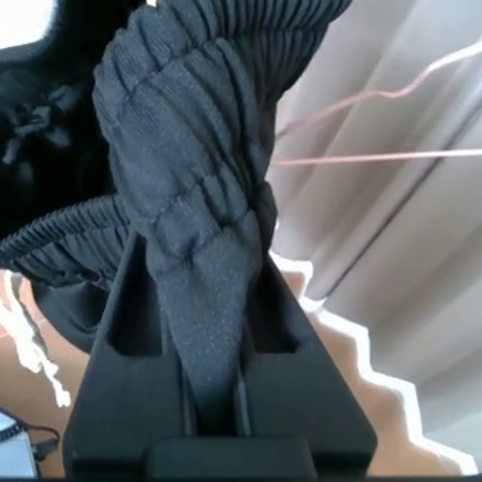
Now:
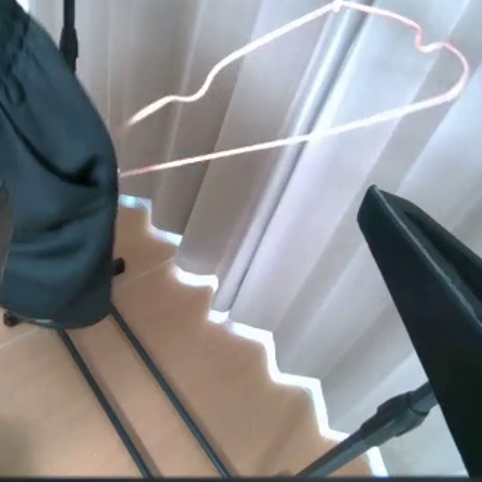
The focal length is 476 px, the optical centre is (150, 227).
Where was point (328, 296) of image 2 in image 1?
[446, 305]
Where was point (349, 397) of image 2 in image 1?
[451, 411]
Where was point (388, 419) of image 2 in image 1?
out of view
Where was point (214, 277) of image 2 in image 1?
[309, 263]
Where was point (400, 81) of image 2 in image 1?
out of view
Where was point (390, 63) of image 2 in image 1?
out of view
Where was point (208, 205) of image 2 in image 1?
[321, 190]
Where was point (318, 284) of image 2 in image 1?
[435, 290]
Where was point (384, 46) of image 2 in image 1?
out of view
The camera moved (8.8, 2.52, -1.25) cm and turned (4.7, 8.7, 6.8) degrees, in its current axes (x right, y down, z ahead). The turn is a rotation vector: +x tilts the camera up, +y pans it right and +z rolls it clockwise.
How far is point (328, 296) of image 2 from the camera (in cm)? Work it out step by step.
Same point in image 1: (446, 305)
Lens distortion: too large to triangulate
Depth ≈ 110.2 cm
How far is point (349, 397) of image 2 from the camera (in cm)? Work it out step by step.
Same point in image 1: (451, 411)
Lens distortion: too large to triangulate
Depth ≈ 120.9 cm
